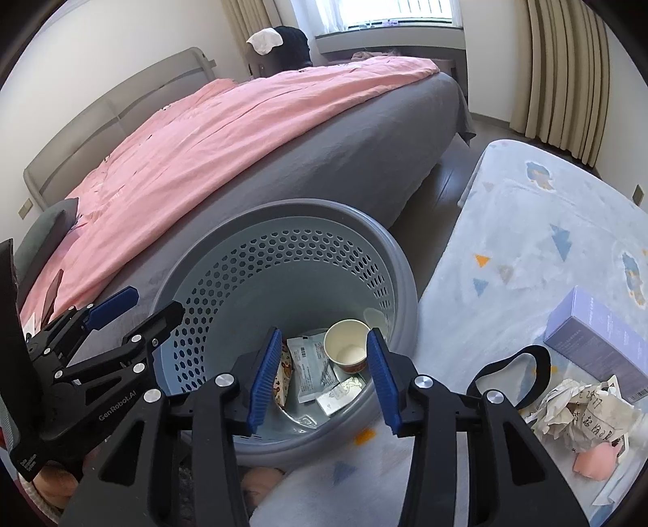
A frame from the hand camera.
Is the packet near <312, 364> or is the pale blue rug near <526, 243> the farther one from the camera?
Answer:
the packet
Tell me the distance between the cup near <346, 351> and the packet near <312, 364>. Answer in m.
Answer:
0.066m
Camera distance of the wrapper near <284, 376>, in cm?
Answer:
37.7cm
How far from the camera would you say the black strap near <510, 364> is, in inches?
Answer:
5.3in
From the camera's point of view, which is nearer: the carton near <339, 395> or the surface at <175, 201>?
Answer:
the surface at <175, 201>
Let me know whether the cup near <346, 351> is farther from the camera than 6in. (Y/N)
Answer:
Y
